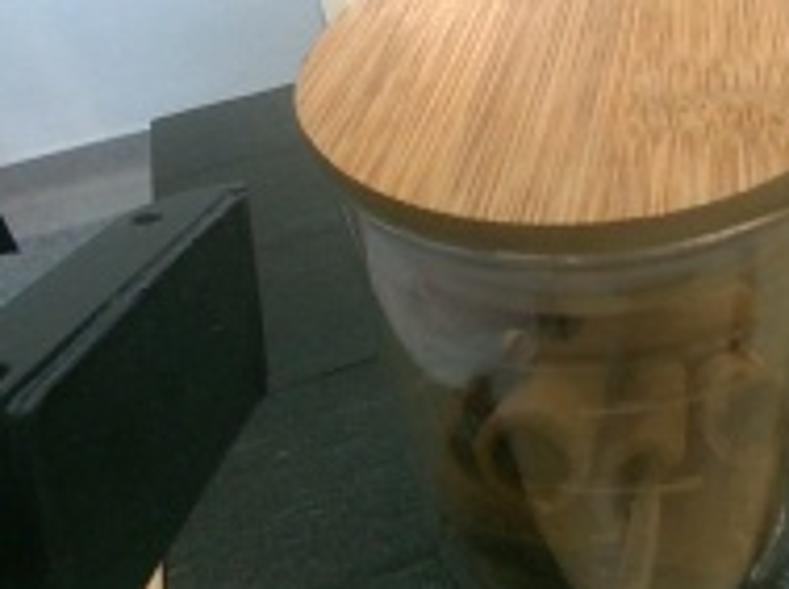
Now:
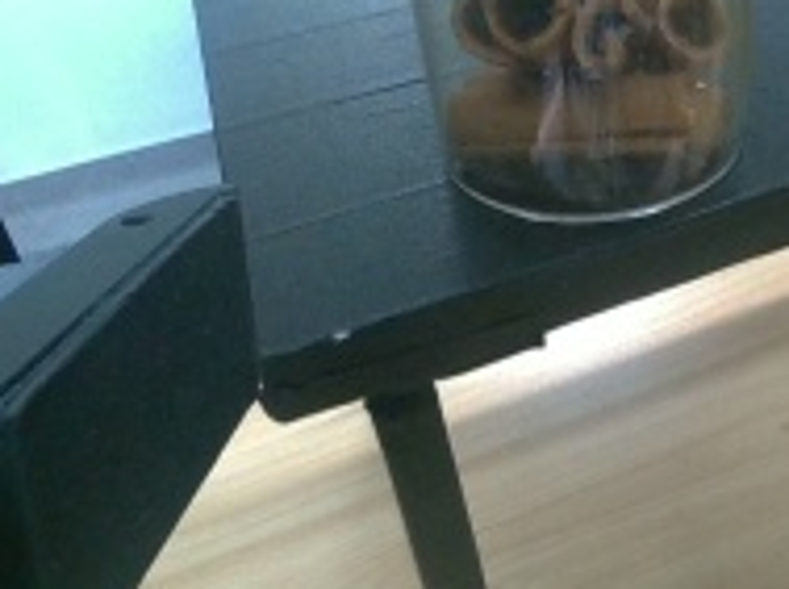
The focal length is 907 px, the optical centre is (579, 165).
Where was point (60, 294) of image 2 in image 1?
on the gripper
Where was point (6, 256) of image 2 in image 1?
[5, 245]
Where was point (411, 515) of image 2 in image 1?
out of view
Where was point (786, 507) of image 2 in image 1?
out of view
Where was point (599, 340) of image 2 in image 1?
hidden
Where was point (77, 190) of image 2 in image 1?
[79, 172]
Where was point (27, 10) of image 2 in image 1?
out of view
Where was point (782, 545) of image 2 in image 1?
out of view
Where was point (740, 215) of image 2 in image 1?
out of view
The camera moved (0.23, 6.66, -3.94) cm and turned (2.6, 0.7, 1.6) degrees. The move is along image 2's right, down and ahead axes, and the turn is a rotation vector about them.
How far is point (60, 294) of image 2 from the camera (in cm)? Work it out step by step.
In image 1: it moves with the camera, so can't triangulate
Depth by eye: about 7.2 cm
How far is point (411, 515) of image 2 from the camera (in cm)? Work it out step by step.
In image 1: out of view, so can't triangulate
Depth by eye: about 17.9 cm
